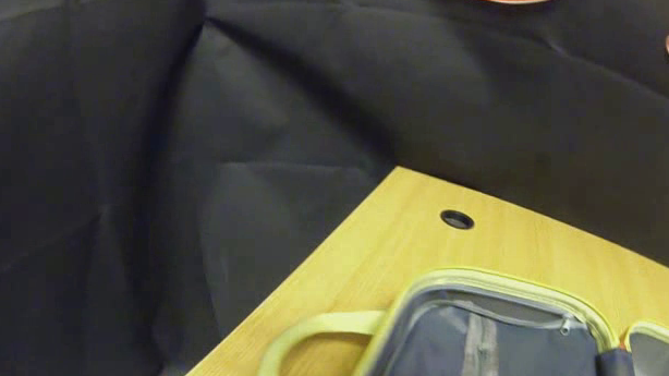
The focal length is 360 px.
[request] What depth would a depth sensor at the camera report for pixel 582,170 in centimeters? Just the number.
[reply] 50.2
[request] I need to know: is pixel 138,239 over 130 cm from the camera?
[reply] No
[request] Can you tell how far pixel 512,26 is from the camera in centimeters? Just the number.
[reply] 43.5
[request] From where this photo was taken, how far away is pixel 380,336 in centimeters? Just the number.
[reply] 22.8
